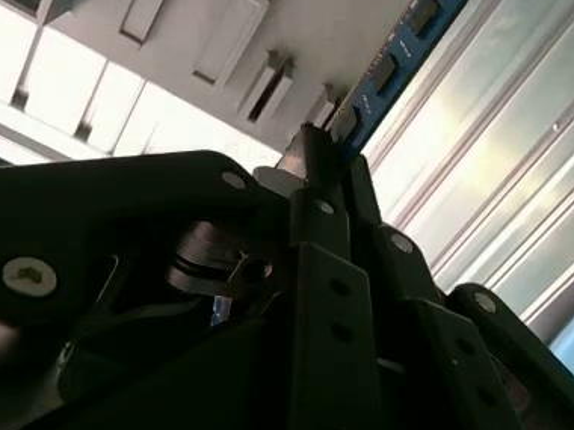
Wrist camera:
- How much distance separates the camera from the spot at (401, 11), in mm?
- 308 millimetres.
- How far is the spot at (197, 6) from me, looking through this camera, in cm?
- 30.9 centimetres.
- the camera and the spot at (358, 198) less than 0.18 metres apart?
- Yes.
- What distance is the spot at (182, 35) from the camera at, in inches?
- 12.5 inches.
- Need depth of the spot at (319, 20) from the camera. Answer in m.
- 0.312 metres.
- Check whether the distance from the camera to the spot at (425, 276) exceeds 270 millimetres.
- No.
